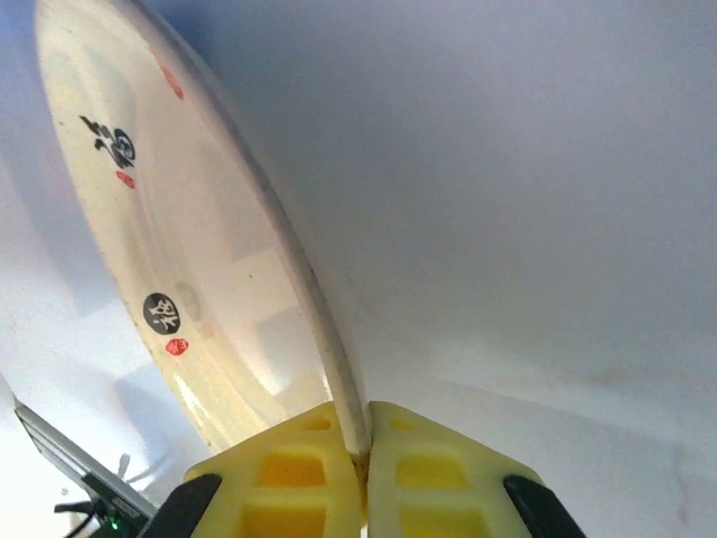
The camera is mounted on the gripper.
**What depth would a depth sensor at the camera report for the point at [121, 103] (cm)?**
13.4 cm

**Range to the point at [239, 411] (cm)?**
16.8 cm

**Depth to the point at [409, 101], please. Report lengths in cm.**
8.5 cm

